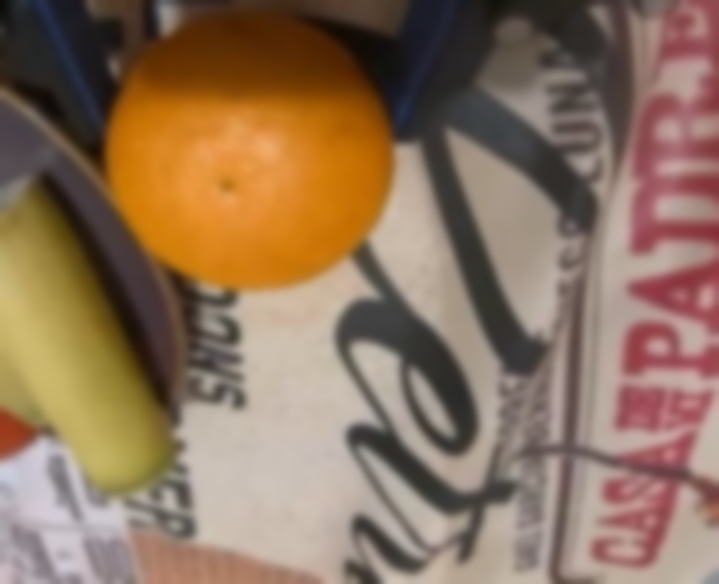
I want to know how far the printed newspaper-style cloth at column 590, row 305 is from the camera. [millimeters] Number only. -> 162
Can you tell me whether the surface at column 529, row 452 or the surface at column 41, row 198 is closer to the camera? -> surface at column 41, row 198
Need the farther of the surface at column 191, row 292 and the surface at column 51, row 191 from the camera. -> surface at column 191, row 292
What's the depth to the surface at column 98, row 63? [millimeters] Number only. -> 88
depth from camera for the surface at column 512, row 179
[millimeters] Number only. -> 126
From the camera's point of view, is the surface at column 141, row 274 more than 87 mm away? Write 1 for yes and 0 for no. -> 1
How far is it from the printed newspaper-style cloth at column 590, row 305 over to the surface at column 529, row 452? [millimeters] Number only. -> 67
